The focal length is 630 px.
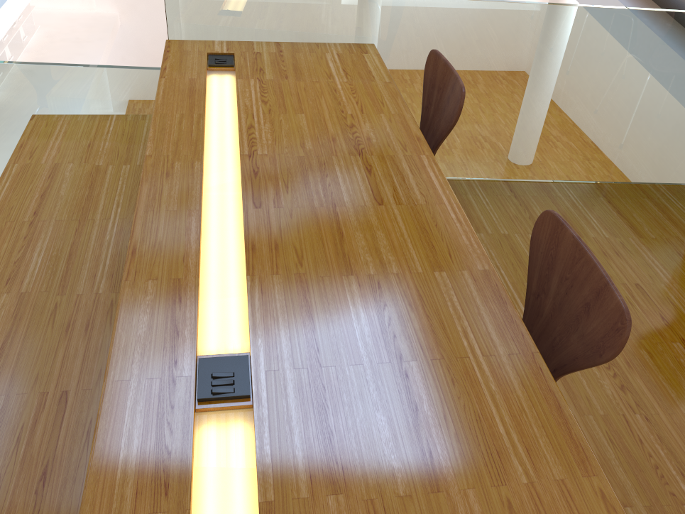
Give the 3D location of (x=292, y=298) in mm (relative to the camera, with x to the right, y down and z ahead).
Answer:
(-96, 80, 1213)

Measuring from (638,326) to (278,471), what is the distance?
5.38 ft

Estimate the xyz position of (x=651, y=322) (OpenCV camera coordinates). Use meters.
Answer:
(1.06, 0.22, 2.15)

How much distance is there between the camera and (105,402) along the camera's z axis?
3.24ft

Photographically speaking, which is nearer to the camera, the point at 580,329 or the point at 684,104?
the point at 580,329

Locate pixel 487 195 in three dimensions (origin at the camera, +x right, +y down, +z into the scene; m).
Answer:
(0.63, -0.27, 2.73)

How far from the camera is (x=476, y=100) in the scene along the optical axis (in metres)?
2.59

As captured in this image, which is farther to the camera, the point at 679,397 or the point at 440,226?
the point at 679,397

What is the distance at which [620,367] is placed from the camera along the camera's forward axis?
77.5 inches

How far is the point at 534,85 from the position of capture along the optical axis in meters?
2.57

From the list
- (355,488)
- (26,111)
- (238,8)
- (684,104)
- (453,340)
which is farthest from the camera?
(684,104)

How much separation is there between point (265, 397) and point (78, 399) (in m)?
0.58

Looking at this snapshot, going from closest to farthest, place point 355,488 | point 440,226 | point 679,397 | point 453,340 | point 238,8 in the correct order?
point 355,488 < point 453,340 < point 440,226 < point 679,397 < point 238,8

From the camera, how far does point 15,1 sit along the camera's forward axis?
632 cm

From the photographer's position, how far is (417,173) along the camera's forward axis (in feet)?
5.34

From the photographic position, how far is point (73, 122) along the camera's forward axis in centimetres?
237

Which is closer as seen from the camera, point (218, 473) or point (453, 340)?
point (218, 473)

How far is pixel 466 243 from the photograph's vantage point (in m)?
1.40

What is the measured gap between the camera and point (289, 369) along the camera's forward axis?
3.51ft

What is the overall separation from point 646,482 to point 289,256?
3.72 ft

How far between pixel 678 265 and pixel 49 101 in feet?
8.27

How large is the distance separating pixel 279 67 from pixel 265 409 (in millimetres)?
1429

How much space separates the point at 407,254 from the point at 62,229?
1081 millimetres
